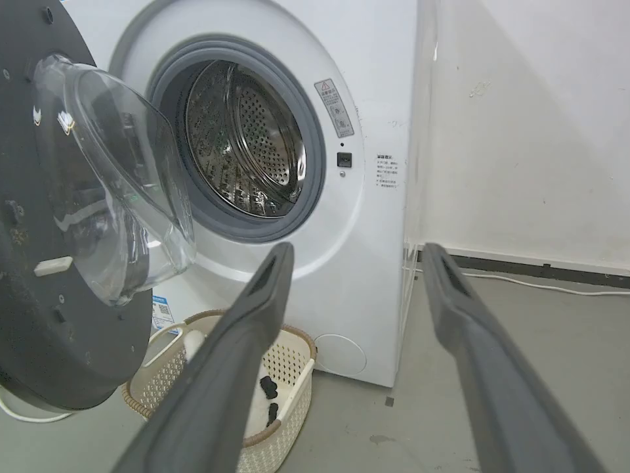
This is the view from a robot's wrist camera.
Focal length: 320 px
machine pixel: (350,217)
